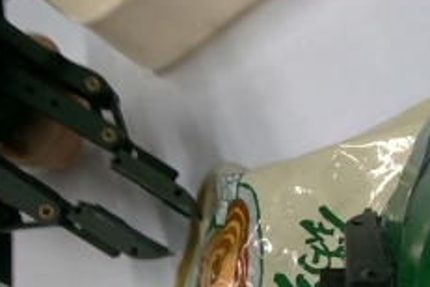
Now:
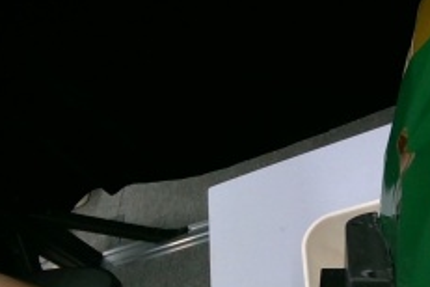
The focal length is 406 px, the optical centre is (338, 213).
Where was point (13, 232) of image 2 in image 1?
out of view
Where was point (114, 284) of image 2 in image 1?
out of view
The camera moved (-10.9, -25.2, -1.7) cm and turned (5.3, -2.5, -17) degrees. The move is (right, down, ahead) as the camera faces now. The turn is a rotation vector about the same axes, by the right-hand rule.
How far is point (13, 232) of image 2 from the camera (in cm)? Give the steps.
Same point in image 1: out of view, so can't triangulate
Depth by eye ≈ 116.1 cm
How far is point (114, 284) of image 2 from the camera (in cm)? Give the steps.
Same point in image 1: out of view, so can't triangulate
Depth by eye ≈ 43.9 cm
